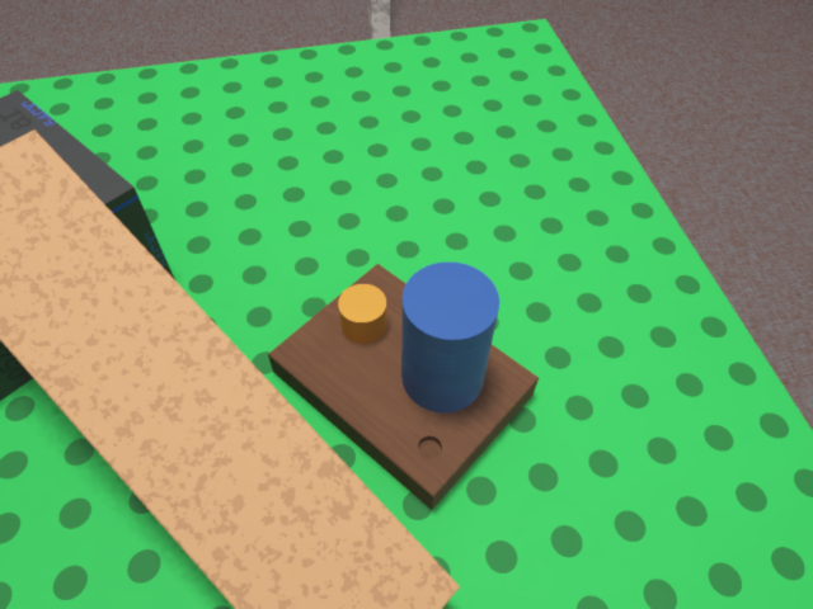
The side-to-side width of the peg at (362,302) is 0.8 inches.
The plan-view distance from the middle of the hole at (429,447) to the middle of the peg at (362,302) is 2.6 inches.
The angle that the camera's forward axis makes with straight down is 36°.
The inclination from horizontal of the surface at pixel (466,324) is 0°.
